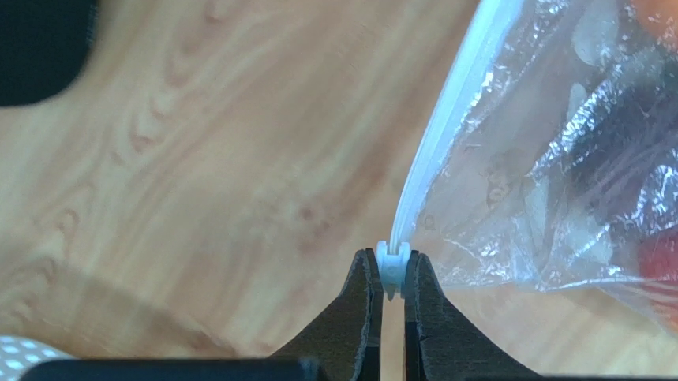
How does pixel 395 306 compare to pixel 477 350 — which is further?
pixel 395 306

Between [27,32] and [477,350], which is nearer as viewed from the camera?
[477,350]

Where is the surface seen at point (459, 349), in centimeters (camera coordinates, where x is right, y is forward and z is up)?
(1.9, 7.9, -2.5)

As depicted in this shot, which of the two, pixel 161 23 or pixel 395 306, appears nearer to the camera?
pixel 395 306

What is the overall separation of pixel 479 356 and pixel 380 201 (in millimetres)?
193

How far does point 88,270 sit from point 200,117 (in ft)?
0.340

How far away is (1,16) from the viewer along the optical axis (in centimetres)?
24.9

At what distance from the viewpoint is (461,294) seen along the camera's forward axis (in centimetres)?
26.9

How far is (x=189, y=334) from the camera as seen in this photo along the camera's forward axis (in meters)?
0.288

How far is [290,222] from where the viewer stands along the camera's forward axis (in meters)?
0.275

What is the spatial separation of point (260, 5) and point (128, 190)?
4.64 inches

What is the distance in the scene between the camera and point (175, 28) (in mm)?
270

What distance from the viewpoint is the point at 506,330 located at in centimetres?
27.0

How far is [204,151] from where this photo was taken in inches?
10.87

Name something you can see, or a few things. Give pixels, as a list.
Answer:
- zipper [474,55]

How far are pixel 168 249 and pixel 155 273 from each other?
0.015 m

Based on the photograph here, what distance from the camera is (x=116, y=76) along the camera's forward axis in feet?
0.906

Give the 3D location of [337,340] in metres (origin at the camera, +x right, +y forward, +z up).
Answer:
(0.000, 0.084, -0.025)
